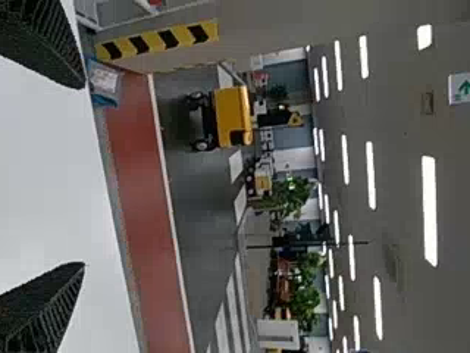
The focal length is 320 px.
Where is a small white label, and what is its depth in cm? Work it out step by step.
Location: (466, 84)
Opposite edges: (465, 72), (468, 101)
Size in the image = √((468 - 465)² + (101 - 72)²) = 29 px
Real size ≈ 22.5 cm
Distance from the camera = focal length · real size / size in the image = 320 · 22.5 / 29 = 248.3 cm
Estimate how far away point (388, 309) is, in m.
5.726
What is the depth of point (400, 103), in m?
4.294
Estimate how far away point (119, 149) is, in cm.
235.1
